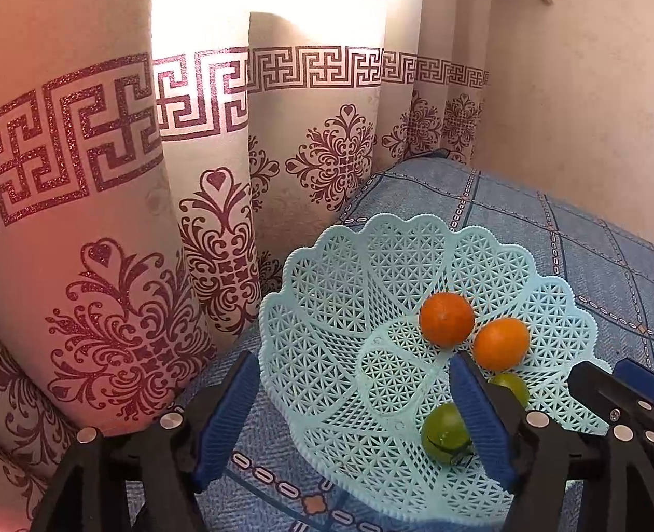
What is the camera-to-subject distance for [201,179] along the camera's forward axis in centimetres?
17.1

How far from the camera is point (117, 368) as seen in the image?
143 mm

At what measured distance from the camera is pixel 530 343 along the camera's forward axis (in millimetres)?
194

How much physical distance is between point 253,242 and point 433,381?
6.04 inches

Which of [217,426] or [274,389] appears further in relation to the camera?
[274,389]

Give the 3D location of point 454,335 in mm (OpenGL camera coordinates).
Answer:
(81, -44, -190)

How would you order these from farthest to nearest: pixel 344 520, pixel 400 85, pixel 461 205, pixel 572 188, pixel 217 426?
pixel 572 188, pixel 400 85, pixel 461 205, pixel 344 520, pixel 217 426

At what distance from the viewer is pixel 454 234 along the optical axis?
0.240 meters

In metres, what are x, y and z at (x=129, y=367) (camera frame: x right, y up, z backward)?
(-0.111, -0.055, -0.147)

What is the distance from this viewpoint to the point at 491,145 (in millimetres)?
958

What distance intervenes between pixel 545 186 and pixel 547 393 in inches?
41.03

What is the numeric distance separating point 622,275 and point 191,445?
461 mm

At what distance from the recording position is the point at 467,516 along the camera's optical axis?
89mm

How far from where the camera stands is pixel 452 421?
14.1 cm

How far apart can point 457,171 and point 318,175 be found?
0.816 ft

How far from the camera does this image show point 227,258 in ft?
0.681

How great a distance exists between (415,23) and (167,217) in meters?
0.449

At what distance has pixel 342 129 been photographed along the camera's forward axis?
0.342 meters

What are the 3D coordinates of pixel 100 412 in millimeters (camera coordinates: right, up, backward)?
(-143, -88, -146)

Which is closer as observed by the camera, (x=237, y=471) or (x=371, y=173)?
(x=237, y=471)

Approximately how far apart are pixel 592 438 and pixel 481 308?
0.587 feet

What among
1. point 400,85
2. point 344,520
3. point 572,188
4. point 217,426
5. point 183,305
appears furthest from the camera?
point 572,188

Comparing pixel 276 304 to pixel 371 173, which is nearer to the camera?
pixel 276 304
